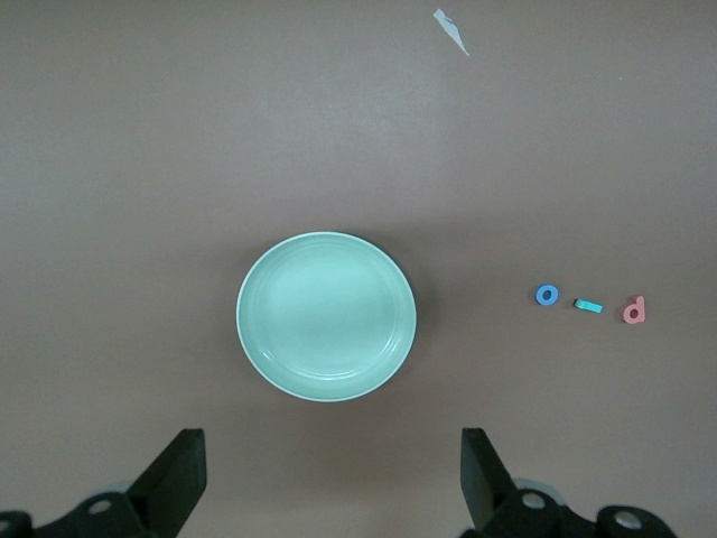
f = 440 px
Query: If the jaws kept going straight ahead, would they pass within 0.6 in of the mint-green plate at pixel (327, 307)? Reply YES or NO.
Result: NO
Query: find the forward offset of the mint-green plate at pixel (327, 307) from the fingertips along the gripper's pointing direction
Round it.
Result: Roughly 34 cm ahead of the tips.
